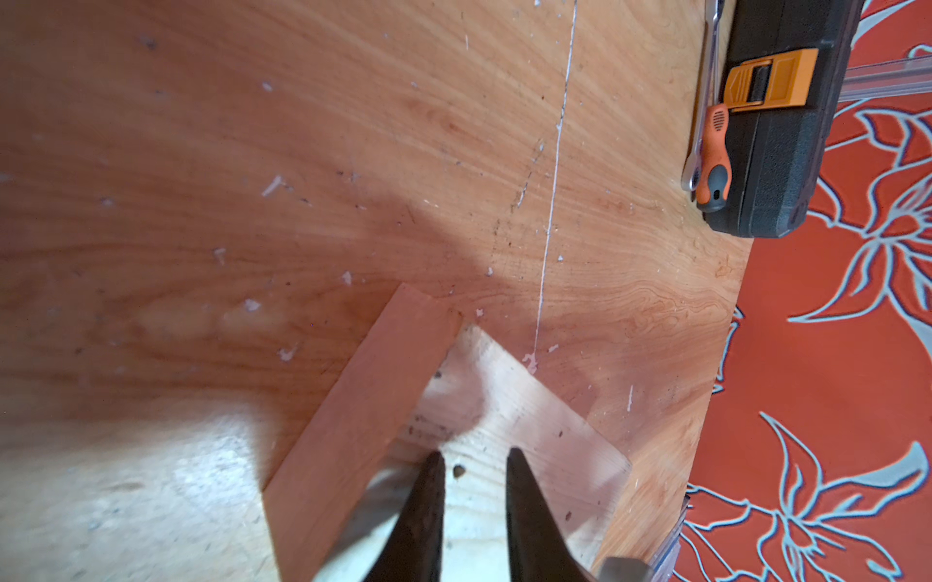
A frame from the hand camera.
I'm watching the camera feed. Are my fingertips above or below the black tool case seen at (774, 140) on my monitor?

In the 2D image, the fingertips are below the black tool case seen at (774, 140).

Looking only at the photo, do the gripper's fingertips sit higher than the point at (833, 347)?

No.

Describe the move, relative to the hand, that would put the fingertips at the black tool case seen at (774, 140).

Getting the fingertips onto the black tool case requires moving 25.9 centimeters to the right, 6.3 centimeters up and 23.7 centimeters forward.

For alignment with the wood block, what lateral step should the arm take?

Seen from the wrist camera, the wood block is offset from the fingertips by 1.1 centimeters to the left.

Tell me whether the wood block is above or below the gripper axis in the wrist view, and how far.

For the arm to point straight at the wood block, its up/down shift in the gripper's own frame is 2.4 centimeters up.

